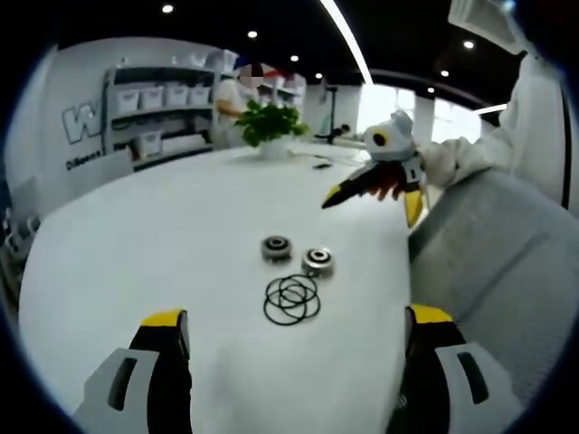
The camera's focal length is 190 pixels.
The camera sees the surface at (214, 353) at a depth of 129mm.
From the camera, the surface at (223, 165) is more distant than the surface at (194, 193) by 304mm.
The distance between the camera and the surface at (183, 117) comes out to 2149mm.
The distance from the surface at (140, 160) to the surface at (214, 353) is 2276mm.
